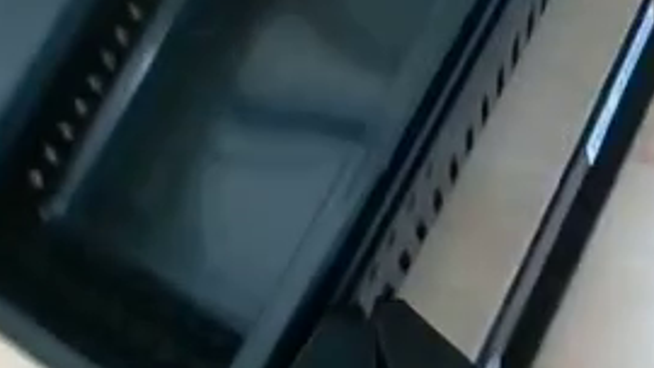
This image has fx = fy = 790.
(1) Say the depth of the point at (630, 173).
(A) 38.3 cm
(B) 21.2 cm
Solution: (B)
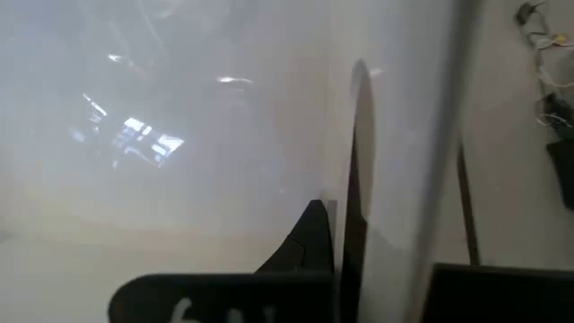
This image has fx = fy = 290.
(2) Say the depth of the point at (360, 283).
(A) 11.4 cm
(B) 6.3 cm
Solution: (B)
